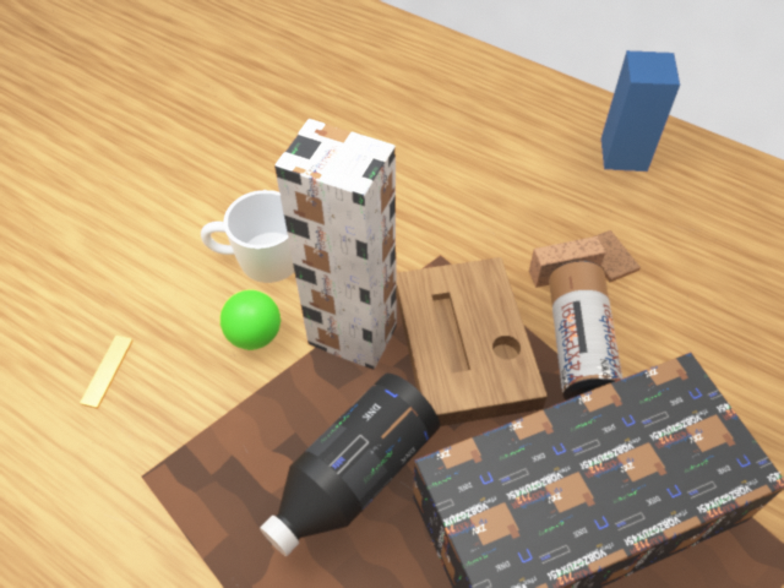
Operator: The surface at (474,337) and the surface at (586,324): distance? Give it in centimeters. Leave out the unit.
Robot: 10
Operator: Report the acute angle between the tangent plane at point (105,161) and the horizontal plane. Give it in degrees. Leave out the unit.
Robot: 0
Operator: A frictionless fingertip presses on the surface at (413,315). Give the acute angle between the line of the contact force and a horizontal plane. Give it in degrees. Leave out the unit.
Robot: 90
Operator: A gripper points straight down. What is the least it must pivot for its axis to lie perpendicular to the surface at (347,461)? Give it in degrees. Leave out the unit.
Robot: 13
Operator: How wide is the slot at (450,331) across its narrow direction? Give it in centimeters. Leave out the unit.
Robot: 2
